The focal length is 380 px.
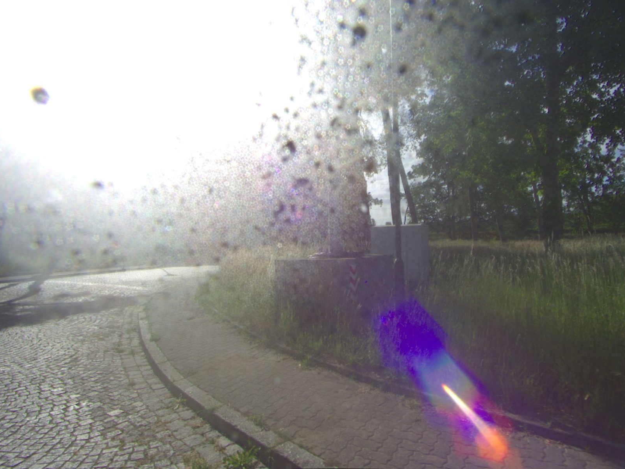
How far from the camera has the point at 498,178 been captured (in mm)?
15149

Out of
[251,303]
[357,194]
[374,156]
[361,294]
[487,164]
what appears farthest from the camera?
[487,164]

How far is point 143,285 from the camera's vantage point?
14.2 m

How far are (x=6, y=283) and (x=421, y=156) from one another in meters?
16.6

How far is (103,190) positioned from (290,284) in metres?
50.0

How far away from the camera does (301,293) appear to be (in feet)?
18.3

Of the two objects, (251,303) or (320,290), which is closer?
(320,290)

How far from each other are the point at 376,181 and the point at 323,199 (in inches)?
462

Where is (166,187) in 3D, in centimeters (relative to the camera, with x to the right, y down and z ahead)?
(-1591, -485, 4291)

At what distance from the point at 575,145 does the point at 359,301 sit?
14980 millimetres

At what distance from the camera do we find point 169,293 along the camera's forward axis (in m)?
11.4

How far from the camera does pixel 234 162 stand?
171 feet

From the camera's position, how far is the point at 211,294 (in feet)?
28.3

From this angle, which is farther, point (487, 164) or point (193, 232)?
point (193, 232)

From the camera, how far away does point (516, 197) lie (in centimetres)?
1715

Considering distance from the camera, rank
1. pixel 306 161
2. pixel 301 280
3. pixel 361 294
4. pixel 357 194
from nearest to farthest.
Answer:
pixel 361 294 → pixel 301 280 → pixel 357 194 → pixel 306 161

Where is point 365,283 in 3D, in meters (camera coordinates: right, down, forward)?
(0.74, 0.67, 5.34)

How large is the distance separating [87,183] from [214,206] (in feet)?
54.0

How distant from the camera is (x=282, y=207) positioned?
80.6 meters

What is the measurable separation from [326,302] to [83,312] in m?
6.89

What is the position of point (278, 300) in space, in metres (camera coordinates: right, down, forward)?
(-0.51, 0.96, 5.80)

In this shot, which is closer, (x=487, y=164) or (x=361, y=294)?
(x=361, y=294)

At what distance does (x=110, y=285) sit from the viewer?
1444 cm
